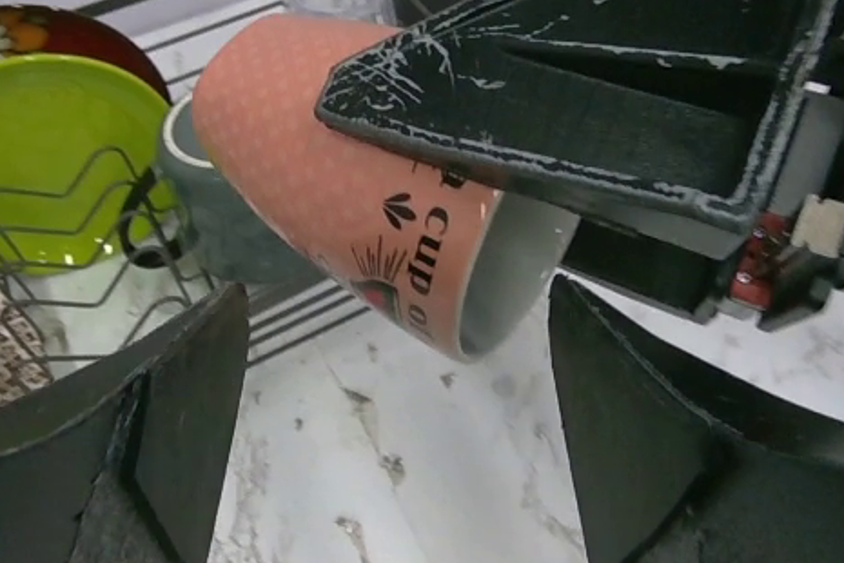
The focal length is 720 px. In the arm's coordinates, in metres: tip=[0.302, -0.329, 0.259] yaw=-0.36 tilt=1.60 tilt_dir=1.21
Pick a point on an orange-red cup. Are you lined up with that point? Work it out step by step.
Orange-red cup: at (454, 255)
Spot straight below the gripper: (398, 300)
Gap right in the picture ~ 0.011 m
Gap up in the picture ~ -0.004 m
Picture right, in the arm's axes = (cos(yaw), sin(yaw)) = (cos(-0.36), sin(-0.36)) = (0.936, -0.352)
Picture up, in the arm's axes = (-sin(yaw), cos(yaw)) = (0.352, 0.936)
Move = gap right * picture right + gap up * picture up = 0.011 * (0.936, -0.352) + (-0.004) * (0.352, 0.936) = (0.009, -0.008) m
Target = tip + move = (0.302, -0.329) + (0.009, -0.008) = (0.311, -0.337) m
Distance to move = sqrt(0.009**2 + (-0.008)**2) = 0.012 m
Lined up (within 0.02 m)? 0.012 < 0.02, so yes
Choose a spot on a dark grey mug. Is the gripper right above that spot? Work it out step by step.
Dark grey mug: at (224, 235)
Spot straight below the gripper: (398, 300)
Gap right in the picture ~ -0.101 m
Gap up in the picture ~ 0.161 m
Picture right, in the arm's axes = (cos(yaw), sin(yaw)) = (cos(-0.36), sin(-0.36)) = (0.936, -0.352)
Picture up, in the arm's axes = (-sin(yaw), cos(yaw)) = (0.352, 0.936)
Move = gap right * picture right + gap up * picture up = -0.101 * (0.936, -0.352) + 0.161 * (0.352, 0.936) = (-0.038, 0.186) m
Target = tip + move = (0.302, -0.329) + (-0.038, 0.186) = (0.264, -0.143) m
Distance to move = sqrt((-0.038)**2 + 0.186**2) = 0.190 m
Lined up (within 0.02 m)? 0.190 >= 0.02, so no
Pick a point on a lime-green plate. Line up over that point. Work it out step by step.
Lime-green plate: at (22, 122)
Spot straight below the gripper: (398, 300)
Gap right in the picture ~ -0.206 m
Gap up in the picture ~ 0.201 m
Picture right, in the arm's axes = (cos(yaw), sin(yaw)) = (cos(-0.36), sin(-0.36)) = (0.936, -0.352)
Picture up, in the arm's axes = (-sin(yaw), cos(yaw)) = (0.352, 0.936)
Move = gap right * picture right + gap up * picture up = -0.206 * (0.936, -0.352) + 0.201 * (0.352, 0.936) = (-0.122, 0.261) m
Target = tip + move = (0.302, -0.329) + (-0.122, 0.261) = (0.180, -0.068) m
Distance to move = sqrt((-0.122)**2 + 0.261**2) = 0.288 m
Lined up before the move (within 0.02 m)? 0.288 >= 0.02, so no
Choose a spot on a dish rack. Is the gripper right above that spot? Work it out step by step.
Dish rack: at (91, 309)
Spot straight below the gripper: (398, 300)
Gap right in the picture ~ -0.199 m
Gap up in the picture ~ 0.160 m
Picture right, in the arm's axes = (cos(yaw), sin(yaw)) = (cos(-0.36), sin(-0.36)) = (0.936, -0.352)
Picture up, in the arm's axes = (-sin(yaw), cos(yaw)) = (0.352, 0.936)
Move = gap right * picture right + gap up * picture up = -0.199 * (0.936, -0.352) + 0.160 * (0.352, 0.936) = (-0.130, 0.220) m
Target = tip + move = (0.302, -0.329) + (-0.130, 0.220) = (0.172, -0.109) m
Distance to move = sqrt((-0.130)**2 + 0.220**2) = 0.256 m
Lined up (within 0.02 m)? 0.256 >= 0.02, so no
